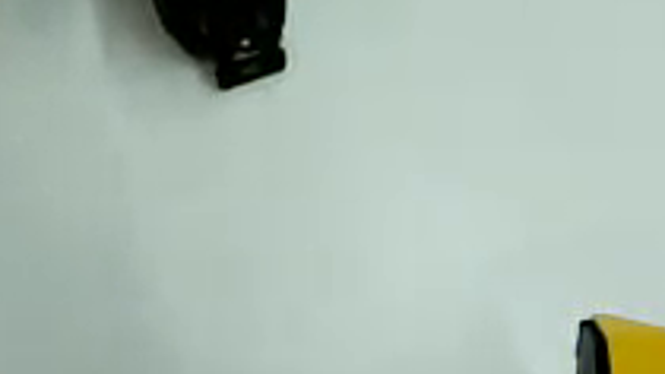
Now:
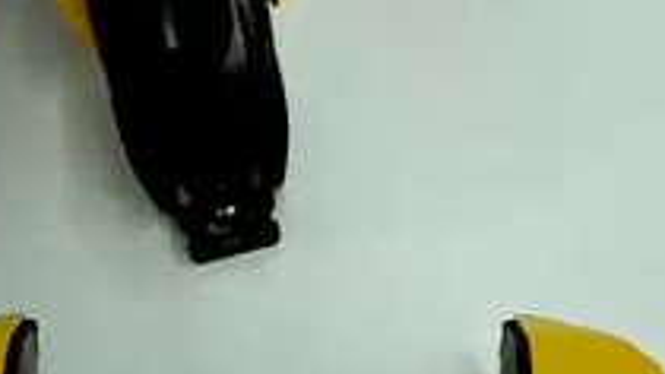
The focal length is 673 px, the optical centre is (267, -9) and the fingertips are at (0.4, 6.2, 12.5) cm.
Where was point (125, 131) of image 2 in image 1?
out of view
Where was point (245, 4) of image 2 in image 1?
out of view
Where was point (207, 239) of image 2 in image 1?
[231, 64]
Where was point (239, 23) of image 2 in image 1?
out of view
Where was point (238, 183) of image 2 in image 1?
[253, 21]
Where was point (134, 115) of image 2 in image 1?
out of view
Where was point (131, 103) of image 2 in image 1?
out of view
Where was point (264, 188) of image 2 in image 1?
[270, 27]
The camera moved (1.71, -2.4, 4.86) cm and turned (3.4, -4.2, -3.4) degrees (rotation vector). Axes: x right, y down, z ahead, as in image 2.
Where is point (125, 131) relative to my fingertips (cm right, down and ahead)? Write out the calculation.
Match in image 1: out of view, so can't triangulate
Depth ≈ 17.1 cm
Right of the camera ≈ -3.7 cm
Down from the camera ≈ 3.7 cm
From the fingertips = (right, down, depth) - fingertips = (-3.7, 3.7, 17.1) - (0.4, 6.2, 12.5) = (-4.1, -2.5, 4.6) cm
Between the fingers? no
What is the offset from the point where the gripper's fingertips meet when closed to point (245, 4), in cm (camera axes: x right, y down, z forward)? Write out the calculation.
Match in image 1: out of view, so can't triangulate
Depth ≈ 16.1 cm
Right of the camera = (x - centre x) · depth / focal length = (245 - 267) · 16.1 / 673 = -0.5 cm
Down from the camera = (y - centre y) · depth / focal length = (4 - (-9)) · 16.1 / 673 = 0.3 cm
From the fingertips = (right, down, depth) - fingertips = (-0.5, 0.3, 16.1) - (0.4, 6.2, 12.5) = (-0.9, -5.9, 3.6) cm
Between the fingers? no
